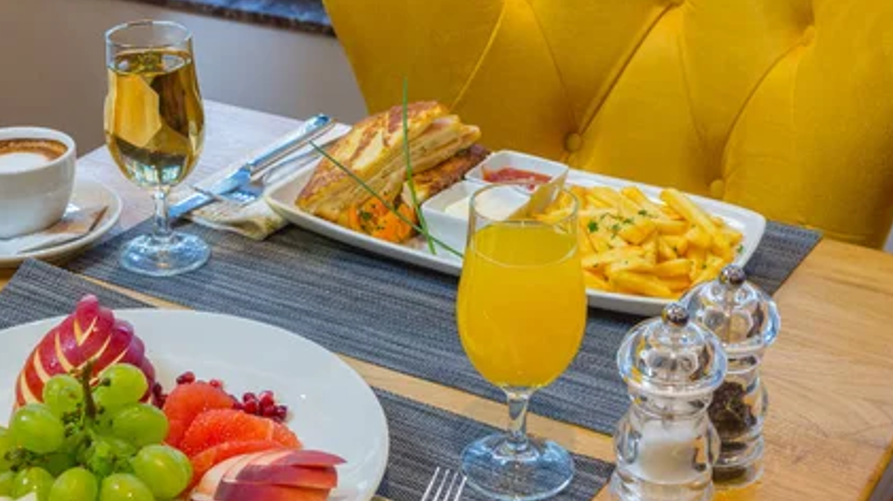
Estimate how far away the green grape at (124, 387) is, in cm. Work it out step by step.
Endpoints: (94, 388), (148, 388)
True size ≈ 3.5 cm
Apparent size = 148 − 94 = 54 px
Focal length ≈ 1370 px
Depth = focal length × true size / apparent size = 1370 × 3.5 / 54 = 88.8 cm
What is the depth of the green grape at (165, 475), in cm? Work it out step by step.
Endpoints: (142, 447), (184, 491)
True size ≈ 3.6 cm
Apparent size = √((184 − 142)² + (491 − 447)²) = 61 px
Depth = focal length × true size / apparent size = 1370 × 3.6 / 61 = 80.9 cm
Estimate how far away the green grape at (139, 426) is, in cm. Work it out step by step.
Endpoints: (110, 426), (168, 426)
True size ≈ 3.6 cm
Apparent size = 168 − 110 = 58 px
Depth = focal length × true size / apparent size = 1370 × 3.6 / 58 = 85.0 cm
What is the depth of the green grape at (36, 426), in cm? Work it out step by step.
Endpoints: (7, 428), (64, 428)
True size ≈ 3.4 cm
Apparent size = 64 − 7 = 57 px
Depth = focal length × true size / apparent size = 1370 × 3.4 / 57 = 81.7 cm
